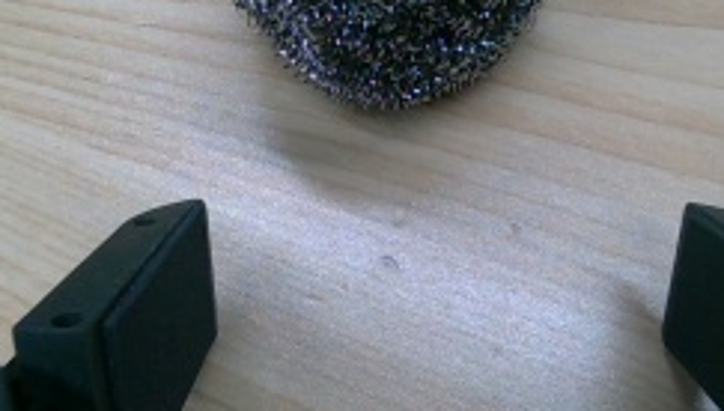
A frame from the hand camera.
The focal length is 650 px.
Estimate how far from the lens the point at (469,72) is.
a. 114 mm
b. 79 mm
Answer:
a
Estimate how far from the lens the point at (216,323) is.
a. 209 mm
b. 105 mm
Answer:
b
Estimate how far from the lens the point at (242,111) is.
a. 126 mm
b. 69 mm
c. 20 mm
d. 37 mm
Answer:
a
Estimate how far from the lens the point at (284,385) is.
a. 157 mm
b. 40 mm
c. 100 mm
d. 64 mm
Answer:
c
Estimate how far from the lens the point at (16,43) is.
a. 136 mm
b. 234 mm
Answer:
a
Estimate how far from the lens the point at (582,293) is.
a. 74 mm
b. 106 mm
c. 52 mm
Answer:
b
